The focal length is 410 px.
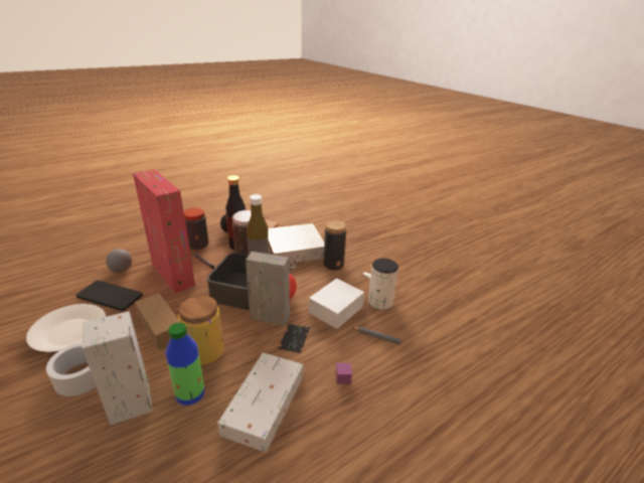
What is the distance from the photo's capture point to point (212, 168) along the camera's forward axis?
1891 mm

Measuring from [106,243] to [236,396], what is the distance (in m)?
0.802

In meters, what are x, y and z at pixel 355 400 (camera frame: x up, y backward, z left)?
(-0.316, -0.805, -0.067)

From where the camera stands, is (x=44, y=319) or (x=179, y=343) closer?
(x=179, y=343)

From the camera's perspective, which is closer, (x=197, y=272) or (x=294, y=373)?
(x=294, y=373)

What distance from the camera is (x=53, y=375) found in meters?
0.777

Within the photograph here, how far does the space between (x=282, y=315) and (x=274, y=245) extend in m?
0.308

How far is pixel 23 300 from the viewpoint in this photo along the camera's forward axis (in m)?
1.038

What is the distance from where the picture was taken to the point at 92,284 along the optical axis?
3.581ft

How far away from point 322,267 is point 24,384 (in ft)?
2.453

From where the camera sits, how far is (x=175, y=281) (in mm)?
1064

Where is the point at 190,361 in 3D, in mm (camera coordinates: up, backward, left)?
(-218, -738, 238)

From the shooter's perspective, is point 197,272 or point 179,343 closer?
point 179,343

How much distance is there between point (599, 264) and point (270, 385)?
110.5cm

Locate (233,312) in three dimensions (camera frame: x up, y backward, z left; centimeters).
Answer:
(-17.9, -102.3, 22.2)

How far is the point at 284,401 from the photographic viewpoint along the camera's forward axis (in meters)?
0.754

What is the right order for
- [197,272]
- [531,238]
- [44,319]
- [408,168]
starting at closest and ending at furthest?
[44,319], [197,272], [531,238], [408,168]

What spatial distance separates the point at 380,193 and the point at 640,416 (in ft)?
3.668

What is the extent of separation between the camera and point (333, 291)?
1030 mm

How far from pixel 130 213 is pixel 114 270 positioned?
40.7 centimetres

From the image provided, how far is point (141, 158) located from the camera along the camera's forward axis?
6.494 ft

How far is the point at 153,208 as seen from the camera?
99.4cm

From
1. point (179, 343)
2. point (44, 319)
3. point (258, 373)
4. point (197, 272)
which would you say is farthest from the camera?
point (197, 272)
